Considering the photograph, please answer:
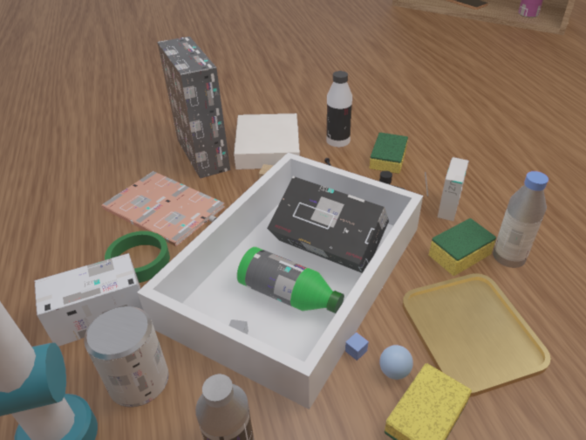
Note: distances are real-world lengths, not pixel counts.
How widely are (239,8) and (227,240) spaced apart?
1.19 metres

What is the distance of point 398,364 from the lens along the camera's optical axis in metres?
0.62

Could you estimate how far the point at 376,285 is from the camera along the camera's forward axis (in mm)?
728

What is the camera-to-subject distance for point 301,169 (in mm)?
912

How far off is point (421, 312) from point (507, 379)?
0.15 meters

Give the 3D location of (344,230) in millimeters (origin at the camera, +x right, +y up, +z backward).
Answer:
(78, -15, -761)

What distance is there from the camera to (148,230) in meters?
0.88

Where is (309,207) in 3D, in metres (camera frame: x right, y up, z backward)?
(0.026, 0.020, -0.792)

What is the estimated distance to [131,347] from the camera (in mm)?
575

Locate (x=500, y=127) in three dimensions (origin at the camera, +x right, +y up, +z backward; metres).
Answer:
(0.472, 0.212, -1.119)

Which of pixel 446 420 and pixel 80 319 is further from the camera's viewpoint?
pixel 80 319

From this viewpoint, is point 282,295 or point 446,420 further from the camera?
point 282,295

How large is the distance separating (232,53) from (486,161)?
79.1cm

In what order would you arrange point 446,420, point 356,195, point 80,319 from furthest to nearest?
1. point 356,195
2. point 80,319
3. point 446,420

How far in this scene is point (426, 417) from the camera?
1.901ft

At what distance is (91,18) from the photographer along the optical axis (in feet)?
5.45

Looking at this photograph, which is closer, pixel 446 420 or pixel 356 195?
pixel 446 420

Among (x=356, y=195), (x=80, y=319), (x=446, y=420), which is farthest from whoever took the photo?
(x=356, y=195)

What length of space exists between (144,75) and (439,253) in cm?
93.4

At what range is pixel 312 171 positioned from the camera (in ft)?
2.95

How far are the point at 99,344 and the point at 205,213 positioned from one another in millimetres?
361

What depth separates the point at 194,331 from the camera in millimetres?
663

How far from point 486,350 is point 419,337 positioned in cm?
9.1
